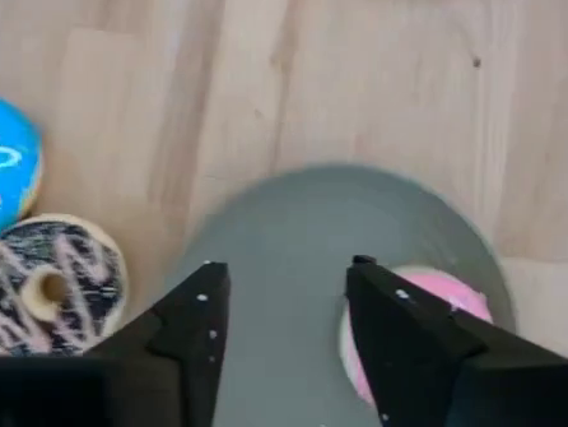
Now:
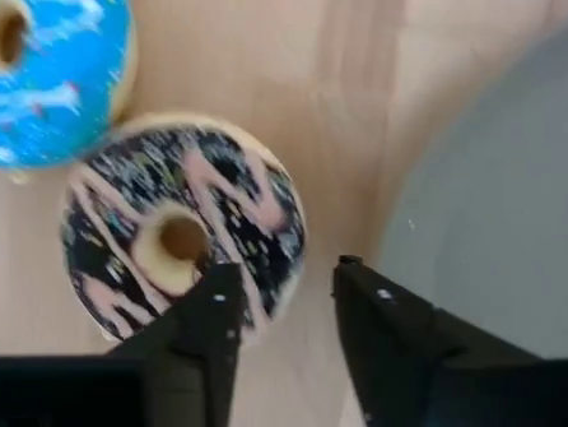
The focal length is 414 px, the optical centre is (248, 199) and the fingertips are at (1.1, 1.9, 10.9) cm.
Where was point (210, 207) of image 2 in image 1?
[67, 268]
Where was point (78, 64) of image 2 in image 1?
[4, 184]
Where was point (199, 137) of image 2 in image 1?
[64, 227]
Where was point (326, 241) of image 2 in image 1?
[147, 290]
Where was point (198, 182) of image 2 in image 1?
[61, 253]
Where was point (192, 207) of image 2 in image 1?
[58, 267]
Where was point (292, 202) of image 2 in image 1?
[115, 267]
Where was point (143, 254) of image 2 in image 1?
[26, 294]
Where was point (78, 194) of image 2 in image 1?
out of view
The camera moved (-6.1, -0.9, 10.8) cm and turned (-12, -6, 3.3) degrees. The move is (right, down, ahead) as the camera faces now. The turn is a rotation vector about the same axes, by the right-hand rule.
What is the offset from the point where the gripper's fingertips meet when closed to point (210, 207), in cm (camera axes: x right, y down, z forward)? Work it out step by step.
Match in image 1: (67, 268)
Lens distortion: small
With the camera's turn undone = (67, 268) rotated by (12, 6, -3.3) degrees = (120, 188)
Parallax in x = 120 - 210 = -90 px
Pixels from centre = 120 - 248 = -128 px
Depth = (focal length * move right - pixels from centre * move ahead) / parallax = (414 * (-6.1) - (-128) * 10.8) / (-90) = (-2525.4 - (-1382.4)) / (-90) = -1143 / (-90) = 12.7 cm
Right of the camera = (x - centre x) * depth / focal length = (210 - 248) * 12.7 / 414 = -1.2 cm
Down from the camera = (y - centre y) * depth / focal length = (207 - 199) * 12.7 / 414 = 0.2 cm
Offset = (right, down, depth) - fingertips = (-1.2, 0.2, 12.7) - (1.1, 1.9, 10.9) = (-2.3, -1.7, 1.8) cm
Between the fingers? no
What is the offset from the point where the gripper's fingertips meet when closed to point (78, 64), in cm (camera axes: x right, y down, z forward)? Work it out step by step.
Match in image 1: (4, 184)
Lens distortion: small
With the camera's turn undone = (4, 184) rotated by (12, 6, -3.3) degrees = (51, 111)
Parallax in y = 111 - 64 = 47 px
Pixels from centre = 111 - 199 = -88 px
Depth = (focal length * move down - pixels from centre * move ahead) / parallax = (414 * (-0.9) - (-88) * 10.8) / 47 = (-372.6 - (-950.4)) / 47 = 577.8 / 47 = 12.3 cm
Right of the camera = (x - centre x) * depth / focal length = (78 - 248) * 12.3 / 414 = -5.1 cm
Down from the camera = (y - centre y) * depth / focal length = (64 - 199) * 12.3 / 414 = -4.0 cm
Offset = (right, down, depth) - fingertips = (-5.1, -4.0, 12.3) - (1.1, 1.9, 10.9) = (-6.2, -5.9, 1.4) cm
Between the fingers? no
